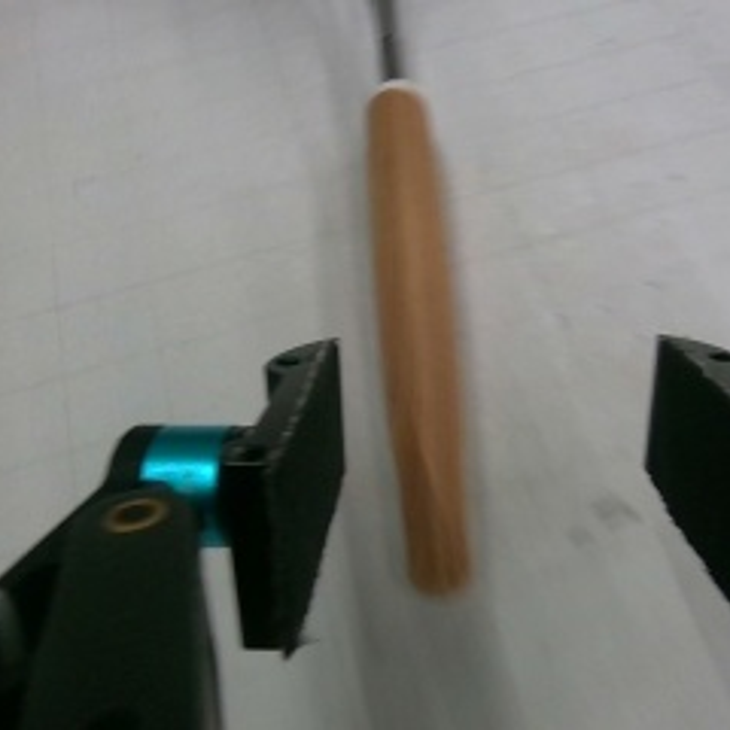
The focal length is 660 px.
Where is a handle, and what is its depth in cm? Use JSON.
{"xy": [418, 351], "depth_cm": 13.8}
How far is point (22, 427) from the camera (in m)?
0.154
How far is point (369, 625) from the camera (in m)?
0.133
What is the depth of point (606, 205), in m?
0.177
